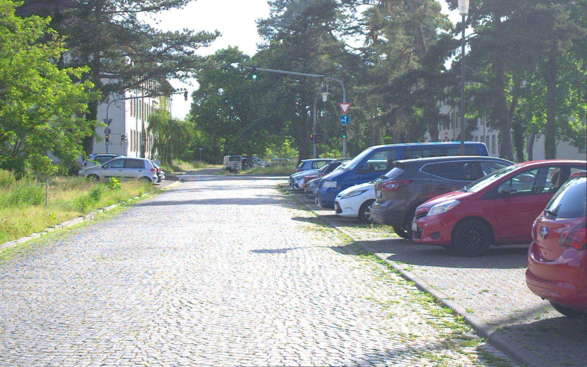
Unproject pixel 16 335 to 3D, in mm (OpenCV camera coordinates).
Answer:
(-2297, 1290, 8730)

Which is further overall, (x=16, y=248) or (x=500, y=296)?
(x=16, y=248)

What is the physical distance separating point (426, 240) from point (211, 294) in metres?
6.28

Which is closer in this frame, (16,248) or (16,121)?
(16,248)

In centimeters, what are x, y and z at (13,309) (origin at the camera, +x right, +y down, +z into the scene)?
(-273, 127, 1028)

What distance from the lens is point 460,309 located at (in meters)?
10.8

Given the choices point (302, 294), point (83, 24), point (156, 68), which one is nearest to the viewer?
point (302, 294)

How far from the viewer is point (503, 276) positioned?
45.0ft

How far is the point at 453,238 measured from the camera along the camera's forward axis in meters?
16.2

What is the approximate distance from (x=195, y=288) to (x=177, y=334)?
3.02m

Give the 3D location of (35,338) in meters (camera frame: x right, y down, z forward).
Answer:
(-2.10, 1.29, 8.60)

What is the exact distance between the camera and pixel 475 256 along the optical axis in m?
16.2

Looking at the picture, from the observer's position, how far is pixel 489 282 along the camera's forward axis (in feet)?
43.1

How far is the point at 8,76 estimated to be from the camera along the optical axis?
4643 centimetres

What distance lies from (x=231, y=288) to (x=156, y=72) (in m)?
57.9

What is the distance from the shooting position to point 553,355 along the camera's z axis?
8.21 m

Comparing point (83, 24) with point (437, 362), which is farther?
point (83, 24)

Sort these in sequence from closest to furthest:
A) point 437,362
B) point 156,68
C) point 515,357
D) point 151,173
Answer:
point 437,362 < point 515,357 < point 151,173 < point 156,68

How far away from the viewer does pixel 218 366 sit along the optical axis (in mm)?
7295

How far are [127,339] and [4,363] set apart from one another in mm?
1149

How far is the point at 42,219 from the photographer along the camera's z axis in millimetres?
22286

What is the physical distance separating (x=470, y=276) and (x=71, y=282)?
5.17 m

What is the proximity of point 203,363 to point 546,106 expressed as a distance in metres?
59.3
